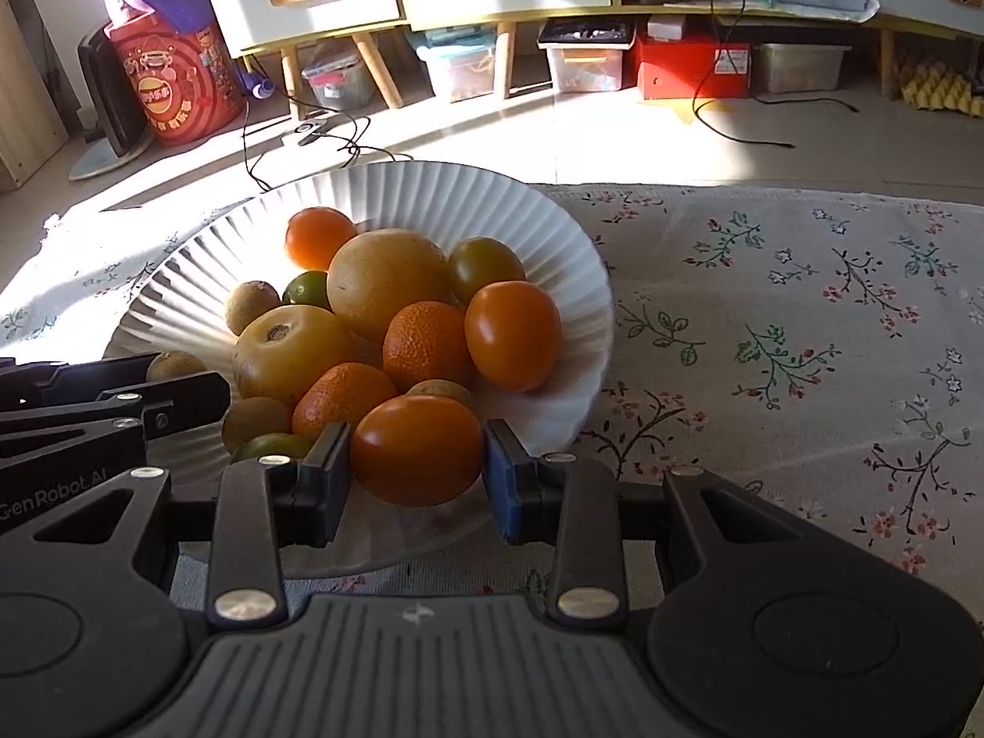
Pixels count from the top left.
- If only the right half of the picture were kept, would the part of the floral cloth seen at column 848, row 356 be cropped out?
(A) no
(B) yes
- (A)
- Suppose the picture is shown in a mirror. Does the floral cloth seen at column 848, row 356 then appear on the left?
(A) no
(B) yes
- (B)
